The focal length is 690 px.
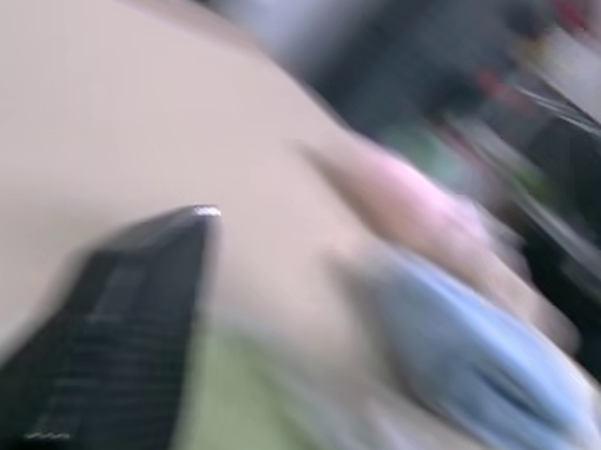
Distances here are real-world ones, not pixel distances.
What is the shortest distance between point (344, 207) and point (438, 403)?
0.753 feet

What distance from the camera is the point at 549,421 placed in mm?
421

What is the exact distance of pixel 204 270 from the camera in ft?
0.33

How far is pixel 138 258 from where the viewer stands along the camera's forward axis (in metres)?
0.08

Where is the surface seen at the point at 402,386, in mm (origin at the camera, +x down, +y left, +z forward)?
(89, -56, 377)

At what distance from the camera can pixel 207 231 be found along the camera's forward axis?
104mm

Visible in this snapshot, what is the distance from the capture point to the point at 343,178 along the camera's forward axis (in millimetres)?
596

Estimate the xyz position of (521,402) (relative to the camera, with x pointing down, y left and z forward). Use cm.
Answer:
(10.8, -13.5, 41.2)

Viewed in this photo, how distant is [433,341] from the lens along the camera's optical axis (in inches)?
14.53

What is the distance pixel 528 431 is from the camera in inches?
16.28

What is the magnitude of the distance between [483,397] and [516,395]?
2.6cm

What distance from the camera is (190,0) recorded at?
0.79 m

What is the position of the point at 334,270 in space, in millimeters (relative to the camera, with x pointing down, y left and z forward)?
(29, -23, 439)

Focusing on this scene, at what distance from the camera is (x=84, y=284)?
0.07 metres
